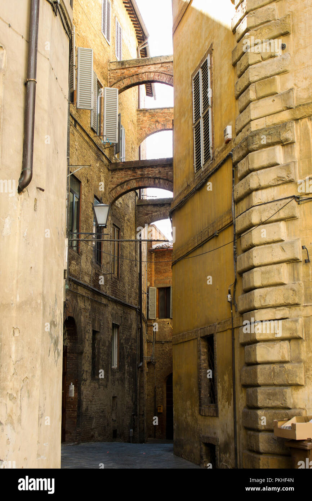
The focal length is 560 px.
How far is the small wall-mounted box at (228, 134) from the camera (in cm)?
918.0
